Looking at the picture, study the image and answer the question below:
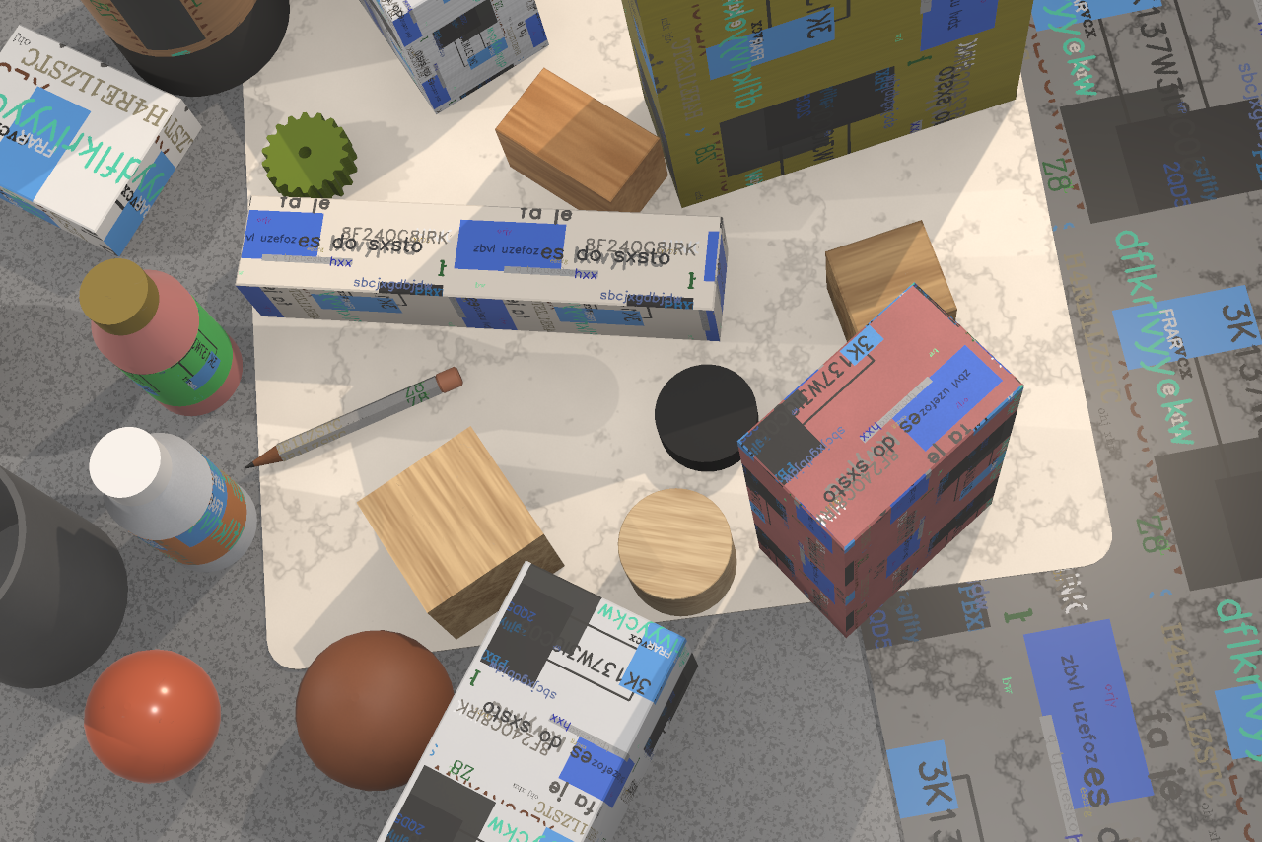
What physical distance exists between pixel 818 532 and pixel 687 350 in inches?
7.94

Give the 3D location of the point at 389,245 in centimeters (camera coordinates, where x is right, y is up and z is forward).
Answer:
(-10.9, 7.9, 81.1)

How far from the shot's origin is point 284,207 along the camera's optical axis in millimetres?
823

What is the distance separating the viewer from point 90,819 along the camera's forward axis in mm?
790

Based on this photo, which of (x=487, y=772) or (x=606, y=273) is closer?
(x=487, y=772)

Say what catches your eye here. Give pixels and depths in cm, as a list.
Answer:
- gear (310,158): 85.6 cm
- block (581,148): 81.5 cm

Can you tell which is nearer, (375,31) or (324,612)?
(324,612)

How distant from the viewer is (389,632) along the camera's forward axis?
75.5 centimetres

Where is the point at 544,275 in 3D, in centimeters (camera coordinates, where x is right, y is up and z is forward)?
(-3.8, 6.5, 79.8)

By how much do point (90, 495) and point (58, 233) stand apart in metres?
0.14

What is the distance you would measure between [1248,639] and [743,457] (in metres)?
0.94

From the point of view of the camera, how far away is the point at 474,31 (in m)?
0.83

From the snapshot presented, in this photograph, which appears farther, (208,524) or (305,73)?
(305,73)

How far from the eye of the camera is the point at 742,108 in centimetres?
77.1

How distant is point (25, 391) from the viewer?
0.86 m

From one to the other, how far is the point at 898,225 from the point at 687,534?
0.18 metres

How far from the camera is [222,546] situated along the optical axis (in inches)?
31.36

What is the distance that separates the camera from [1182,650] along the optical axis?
57.32 inches
